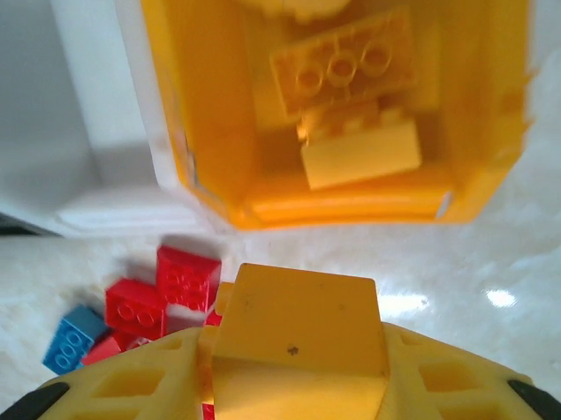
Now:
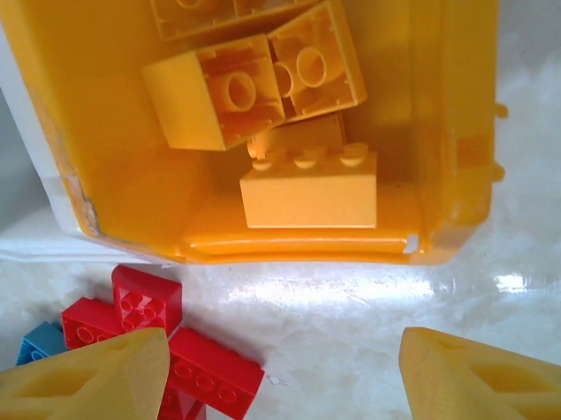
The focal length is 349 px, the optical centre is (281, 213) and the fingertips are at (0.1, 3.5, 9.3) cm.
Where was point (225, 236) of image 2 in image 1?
[284, 199]
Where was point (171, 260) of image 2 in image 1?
[231, 225]
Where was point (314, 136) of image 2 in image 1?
[357, 115]
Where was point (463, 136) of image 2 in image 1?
[506, 91]
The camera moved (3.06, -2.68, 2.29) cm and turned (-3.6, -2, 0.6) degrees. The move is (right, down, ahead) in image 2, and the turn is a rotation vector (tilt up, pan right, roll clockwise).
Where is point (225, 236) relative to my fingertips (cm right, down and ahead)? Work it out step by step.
In image 1: (284, 199)
Lens distortion: small
Without the rotation = (284, 199) rotated by (3.6, 2, -0.6) degrees = (296, 177)
Parallax in x = 296 - 225 = 71 px
Pixels from centre = 296 - 281 = 15 px
Depth = (focal length * move right - pixels from centre * move ahead) / parallax = (349 * 3.06 - 15 * 2.29) / 71 = (1067.94 - 34.35) / 71 = 1033.59 / 71 = 14.6 cm
Right of the camera = (x - centre x) * depth / focal length = (225 - 281) * 14.6 / 349 = -2.3 cm
Down from the camera = (y - centre y) * depth / focal length = (236 - 213) * 14.6 / 349 = 1.0 cm
Offset = (right, down, depth) - fingertips = (-2.3, 1.0, 14.6) - (0.1, 3.5, 9.3) = (-2.4, -2.5, 5.3) cm
Between the fingers? no
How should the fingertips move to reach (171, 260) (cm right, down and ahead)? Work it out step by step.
In image 1: (231, 225)
Lens distortion: small
Without the rotation = (231, 225) rotated by (3.6, 2, -0.6) degrees = (243, 204)
Parallax in x = 243 - 171 = 72 px
Pixels from centre = 243 - 281 = -38 px
Depth = (focal length * move right - pixels from centre * move ahead) / parallax = (349 * 3.06 - (-38) * 2.29) / 72 = (1067.94 - (-87.02)) / 72 = 1154.96 / 72 = 16.0 cm
Right of the camera = (x - centre x) * depth / focal length = (171 - 281) * 16.0 / 349 = -5.0 cm
Down from the camera = (y - centre y) * depth / focal length = (260 - 213) * 16.0 / 349 = 2.2 cm
Offset = (right, down, depth) - fingertips = (-5.0, 2.2, 16.0) - (0.1, 3.5, 9.3) = (-5.1, -1.3, 6.7) cm
Between the fingers? no
